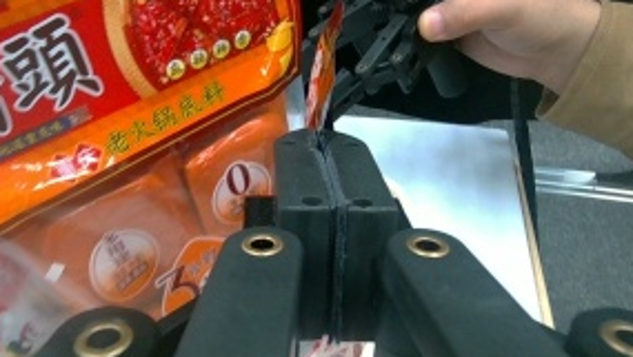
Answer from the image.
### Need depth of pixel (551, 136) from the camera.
147.6 cm

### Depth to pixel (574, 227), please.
122.8 cm

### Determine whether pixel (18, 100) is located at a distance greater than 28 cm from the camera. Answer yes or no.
no

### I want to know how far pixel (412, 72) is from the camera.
31.0 cm

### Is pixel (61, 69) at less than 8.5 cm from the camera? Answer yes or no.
no

